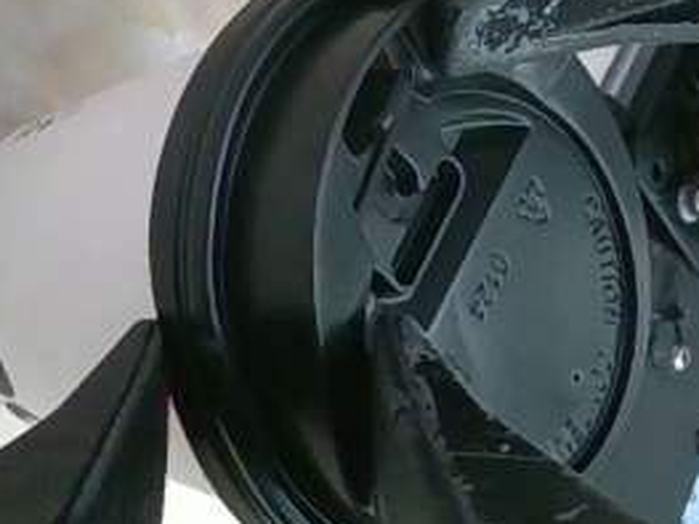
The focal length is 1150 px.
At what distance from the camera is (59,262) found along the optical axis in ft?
0.594

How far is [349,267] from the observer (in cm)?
14.2

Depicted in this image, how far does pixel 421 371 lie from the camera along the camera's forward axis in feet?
0.411

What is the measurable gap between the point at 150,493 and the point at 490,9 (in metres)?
0.072

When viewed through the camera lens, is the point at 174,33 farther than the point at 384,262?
Yes

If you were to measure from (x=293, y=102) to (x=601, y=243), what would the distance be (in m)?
0.059

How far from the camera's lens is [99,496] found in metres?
0.091

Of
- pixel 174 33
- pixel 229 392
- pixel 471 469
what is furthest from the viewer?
pixel 174 33

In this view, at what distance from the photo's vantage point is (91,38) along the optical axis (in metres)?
0.253

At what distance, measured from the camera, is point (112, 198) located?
0.173 metres

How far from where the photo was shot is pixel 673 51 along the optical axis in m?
0.407

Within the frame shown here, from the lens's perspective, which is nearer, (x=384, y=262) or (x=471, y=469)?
(x=471, y=469)

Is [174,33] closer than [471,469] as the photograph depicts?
No

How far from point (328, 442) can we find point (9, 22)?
0.464ft

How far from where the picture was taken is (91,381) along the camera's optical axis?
0.392 ft

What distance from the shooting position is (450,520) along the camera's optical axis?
0.087m

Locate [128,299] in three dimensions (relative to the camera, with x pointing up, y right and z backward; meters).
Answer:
(-0.005, -0.032, -0.162)

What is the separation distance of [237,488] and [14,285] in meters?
0.070

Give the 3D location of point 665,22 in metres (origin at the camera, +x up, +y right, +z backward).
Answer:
(0.034, 0.044, -0.162)

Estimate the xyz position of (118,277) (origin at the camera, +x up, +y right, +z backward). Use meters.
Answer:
(-0.002, -0.034, -0.166)

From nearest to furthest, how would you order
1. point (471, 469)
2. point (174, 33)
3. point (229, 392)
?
point (471, 469), point (229, 392), point (174, 33)
